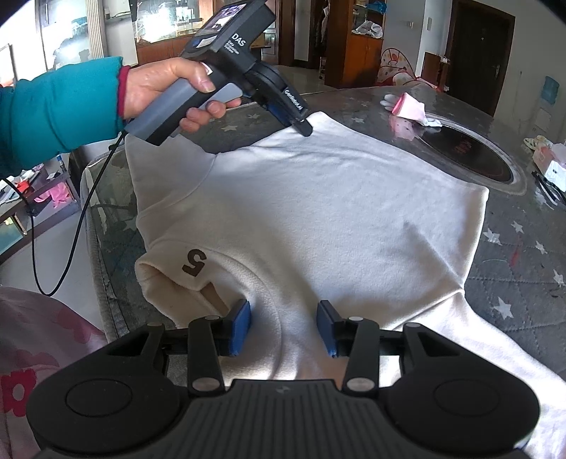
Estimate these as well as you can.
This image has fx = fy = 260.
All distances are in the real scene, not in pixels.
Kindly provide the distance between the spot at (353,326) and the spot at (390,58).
roughly 3957 mm
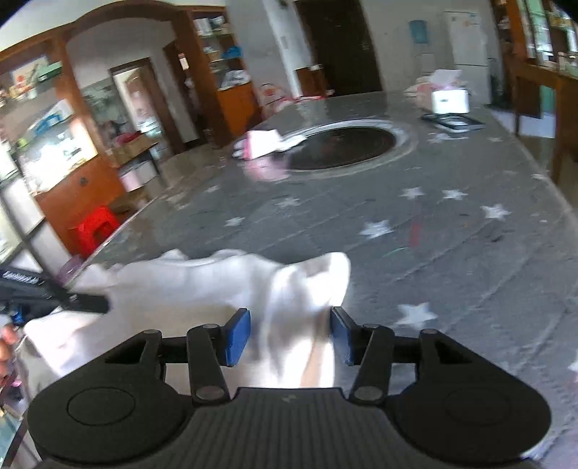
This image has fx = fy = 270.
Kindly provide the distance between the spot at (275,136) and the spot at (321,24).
roughly 4100 mm
